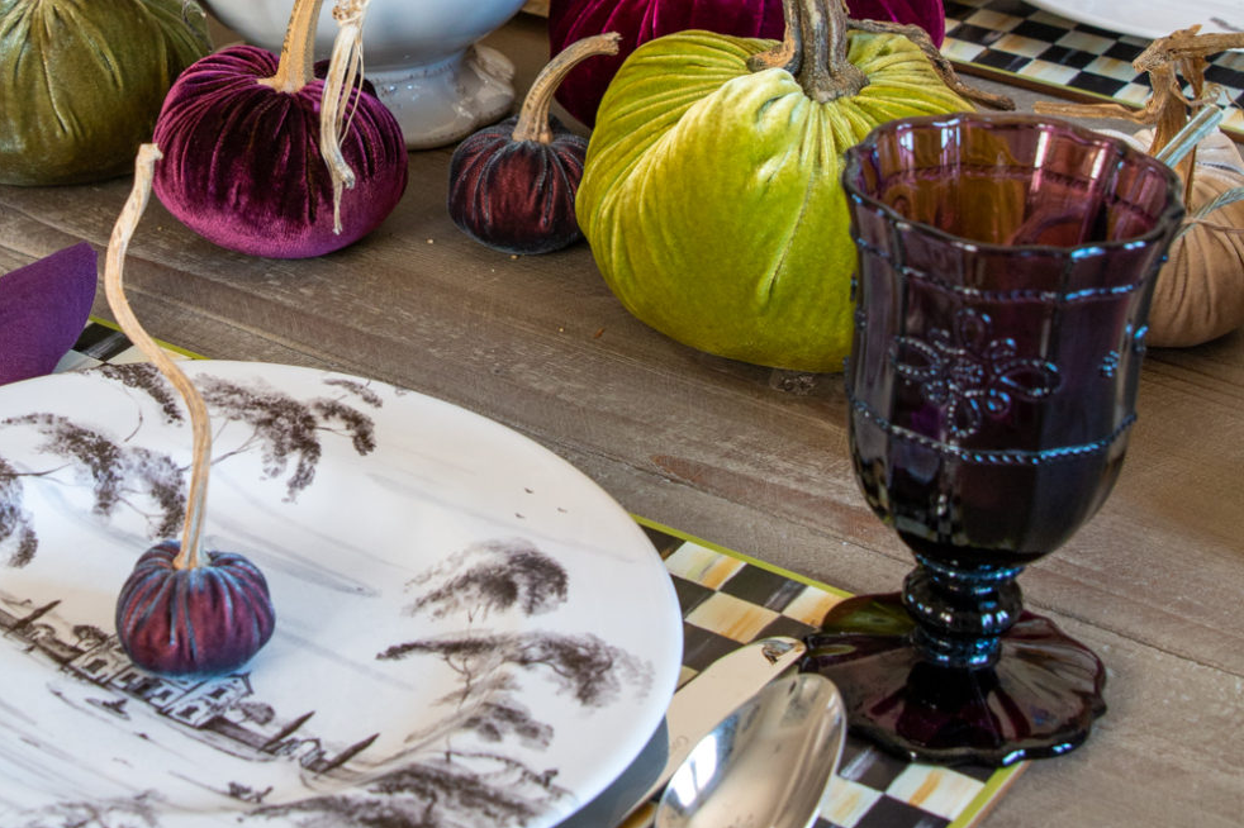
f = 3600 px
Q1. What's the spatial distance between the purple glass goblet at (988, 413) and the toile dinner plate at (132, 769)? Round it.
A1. 26 cm

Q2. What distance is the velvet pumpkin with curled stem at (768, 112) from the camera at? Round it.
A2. 118 cm

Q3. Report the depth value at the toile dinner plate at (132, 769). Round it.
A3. 100 cm

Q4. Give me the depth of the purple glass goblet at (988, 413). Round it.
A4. 99 cm

